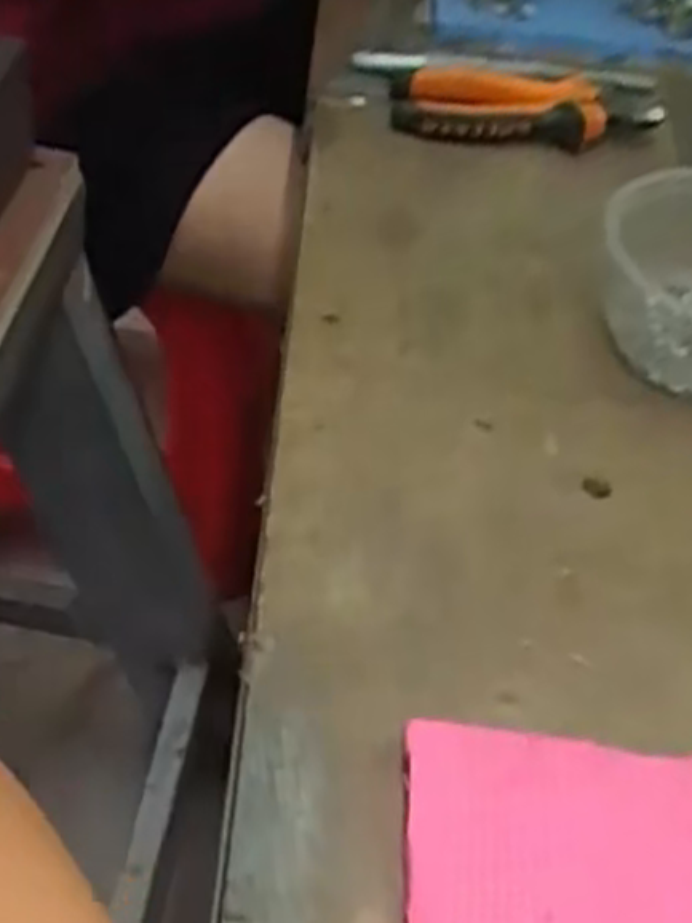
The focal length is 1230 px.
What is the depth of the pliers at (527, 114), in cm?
70.7
